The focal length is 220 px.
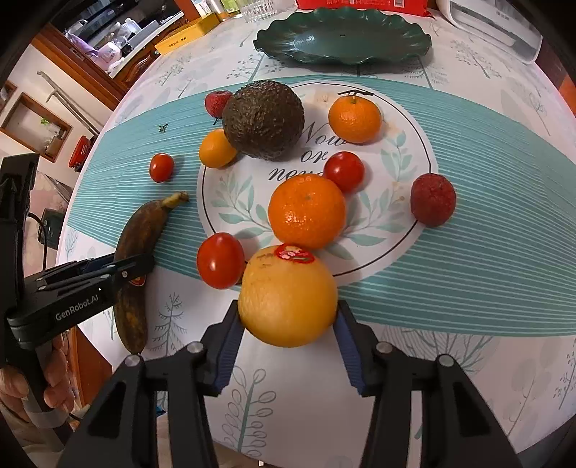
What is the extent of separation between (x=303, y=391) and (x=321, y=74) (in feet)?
0.959

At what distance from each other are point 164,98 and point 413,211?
0.392 metres

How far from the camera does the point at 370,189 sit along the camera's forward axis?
144 millimetres

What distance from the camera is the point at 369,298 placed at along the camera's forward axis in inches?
5.10

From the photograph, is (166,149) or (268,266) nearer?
(268,266)

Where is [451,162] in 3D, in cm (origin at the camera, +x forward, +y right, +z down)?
(13.1, 13.0, -6.8)

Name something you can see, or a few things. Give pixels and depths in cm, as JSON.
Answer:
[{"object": "red tomato", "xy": [220, 260], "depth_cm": 13.3}, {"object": "larger mandarin", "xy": [307, 211], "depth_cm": 11.5}, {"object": "dark bumpy avocado", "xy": [264, 120], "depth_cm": 12.4}]

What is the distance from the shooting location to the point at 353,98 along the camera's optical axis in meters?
0.126

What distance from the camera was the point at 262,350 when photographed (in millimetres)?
138

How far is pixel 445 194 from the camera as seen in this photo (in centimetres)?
10.5

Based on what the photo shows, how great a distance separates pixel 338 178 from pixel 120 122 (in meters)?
0.475

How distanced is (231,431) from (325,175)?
209mm

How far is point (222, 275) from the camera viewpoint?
13.3 centimetres

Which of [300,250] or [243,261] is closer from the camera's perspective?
[300,250]

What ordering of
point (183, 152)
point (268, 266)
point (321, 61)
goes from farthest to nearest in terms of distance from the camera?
1. point (183, 152)
2. point (321, 61)
3. point (268, 266)

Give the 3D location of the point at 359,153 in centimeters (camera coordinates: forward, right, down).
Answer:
(15.2, 5.4, -7.2)

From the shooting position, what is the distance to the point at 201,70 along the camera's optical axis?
255 millimetres

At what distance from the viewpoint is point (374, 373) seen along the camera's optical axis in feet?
0.215
